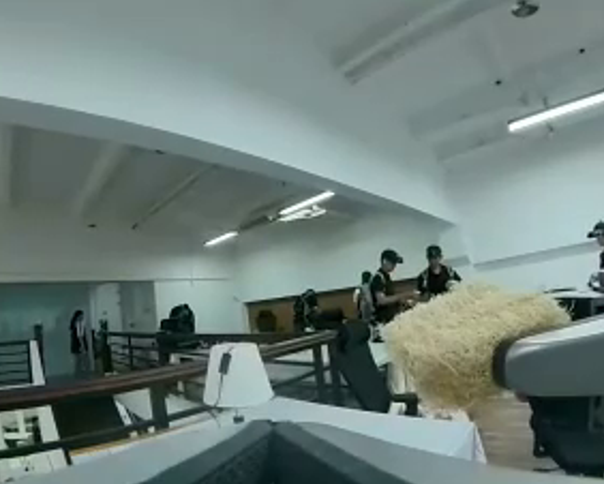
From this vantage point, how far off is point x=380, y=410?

Around 1.706 metres.

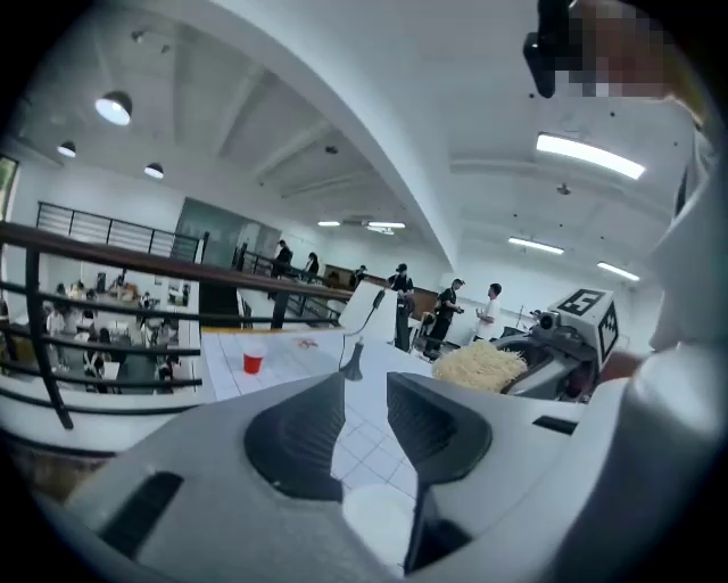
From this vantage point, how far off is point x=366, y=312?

Around 0.541 metres.

